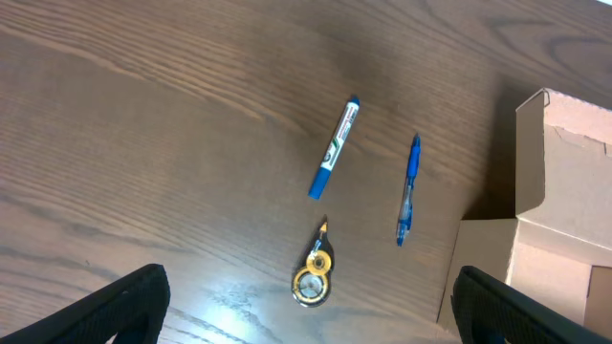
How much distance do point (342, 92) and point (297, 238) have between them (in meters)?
0.20

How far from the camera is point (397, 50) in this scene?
16.90 inches

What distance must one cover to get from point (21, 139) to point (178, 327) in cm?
29.3

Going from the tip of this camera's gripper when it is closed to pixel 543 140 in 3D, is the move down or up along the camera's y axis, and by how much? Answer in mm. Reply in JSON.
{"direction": "up", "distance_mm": 65}

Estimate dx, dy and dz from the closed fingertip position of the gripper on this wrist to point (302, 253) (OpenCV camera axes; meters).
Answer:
(-0.006, 0.065, 0.282)

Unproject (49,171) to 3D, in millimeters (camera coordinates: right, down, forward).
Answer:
(-309, -1, 367)

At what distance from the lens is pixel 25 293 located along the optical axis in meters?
0.34

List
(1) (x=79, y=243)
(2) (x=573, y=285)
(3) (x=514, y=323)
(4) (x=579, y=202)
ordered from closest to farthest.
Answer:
(3) (x=514, y=323) → (4) (x=579, y=202) → (1) (x=79, y=243) → (2) (x=573, y=285)

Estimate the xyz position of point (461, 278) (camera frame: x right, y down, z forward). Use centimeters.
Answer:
(4.6, 3.2, 9.2)

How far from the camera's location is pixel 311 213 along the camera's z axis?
38.5 centimetres

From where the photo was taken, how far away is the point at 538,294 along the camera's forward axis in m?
0.39

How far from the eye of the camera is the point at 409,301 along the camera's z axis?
1.243ft

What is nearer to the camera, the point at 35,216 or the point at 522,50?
the point at 35,216

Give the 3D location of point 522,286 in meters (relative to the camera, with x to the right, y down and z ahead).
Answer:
(0.272, 0.145, 0.391)

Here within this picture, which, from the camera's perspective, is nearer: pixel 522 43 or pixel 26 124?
pixel 26 124

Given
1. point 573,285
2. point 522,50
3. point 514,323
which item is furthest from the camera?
point 522,50

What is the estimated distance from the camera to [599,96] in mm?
445

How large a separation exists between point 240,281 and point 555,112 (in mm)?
399

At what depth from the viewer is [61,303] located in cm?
34.7

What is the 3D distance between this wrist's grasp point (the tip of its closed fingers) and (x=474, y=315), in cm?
4.8

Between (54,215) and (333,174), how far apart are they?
0.33 meters

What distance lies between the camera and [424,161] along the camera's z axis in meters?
0.41

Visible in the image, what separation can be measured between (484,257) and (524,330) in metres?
0.31

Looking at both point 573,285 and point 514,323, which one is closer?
point 514,323

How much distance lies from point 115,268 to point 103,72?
24.4 cm

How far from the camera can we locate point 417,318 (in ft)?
1.24

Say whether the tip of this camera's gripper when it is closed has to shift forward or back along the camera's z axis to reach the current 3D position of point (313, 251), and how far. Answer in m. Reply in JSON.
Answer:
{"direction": "forward", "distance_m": 0.271}
